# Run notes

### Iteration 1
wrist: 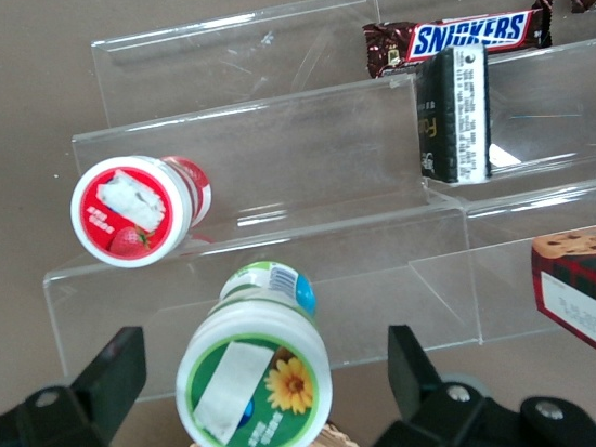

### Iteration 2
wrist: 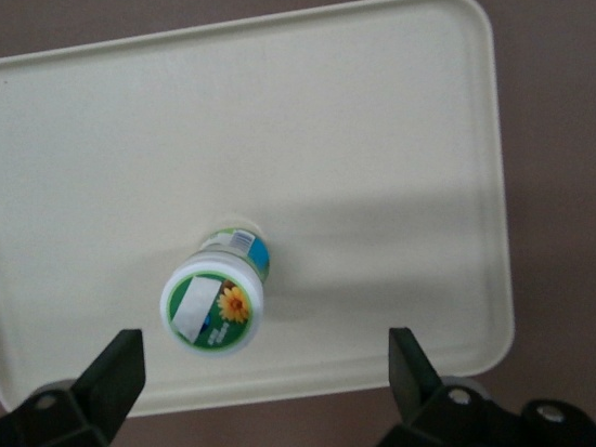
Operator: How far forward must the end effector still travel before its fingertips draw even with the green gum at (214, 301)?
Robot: 66 mm.
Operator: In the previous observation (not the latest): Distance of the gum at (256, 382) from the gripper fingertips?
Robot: 19 mm.
